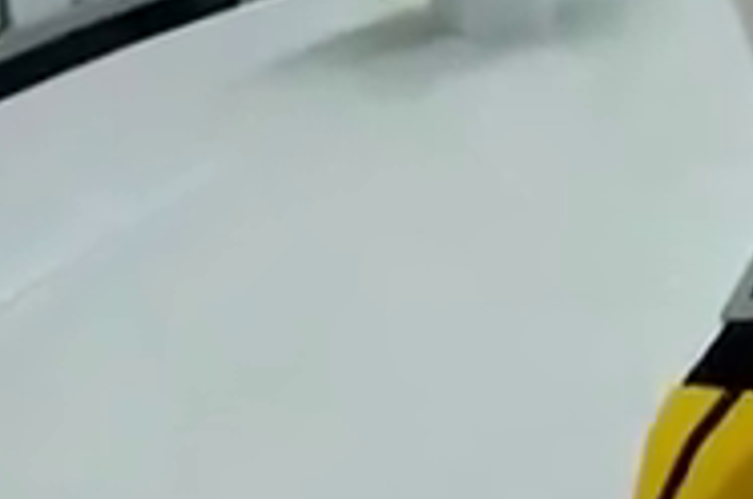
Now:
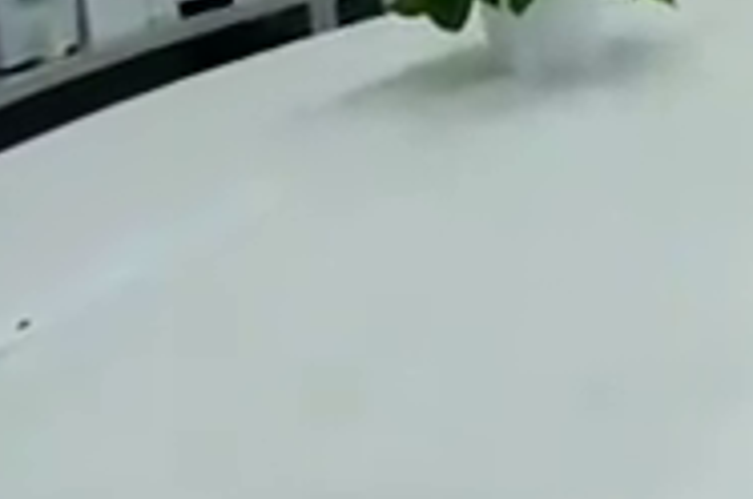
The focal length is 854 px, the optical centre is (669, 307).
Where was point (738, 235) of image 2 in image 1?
[744, 209]
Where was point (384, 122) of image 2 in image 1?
[319, 92]
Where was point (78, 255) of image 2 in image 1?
out of view
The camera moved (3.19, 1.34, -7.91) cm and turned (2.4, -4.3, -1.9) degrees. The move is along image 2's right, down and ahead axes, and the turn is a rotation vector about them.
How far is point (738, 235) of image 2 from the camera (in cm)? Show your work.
Same point in image 1: (744, 209)
Lens distortion: small
Without the rotation = (744, 209) rotated by (-2.4, 4.3, 1.9) degrees = (811, 248)
Parallax in x = 811 − 738 = 73 px
Pixels from centre = 811 − 669 = 142 px
Depth = (focal length × move right − pixels from centre × move ahead) / parallax = (854 × 3.19 − 142 × (-7.91)) / 73 = (2724.26 − (-1123.22)) / 73 = 3847.48 / 73 = 52.7 cm
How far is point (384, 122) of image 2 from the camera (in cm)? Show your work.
Same point in image 1: (319, 92)
Lens distortion: too large to triangulate
Depth by eye ≈ 78.9 cm
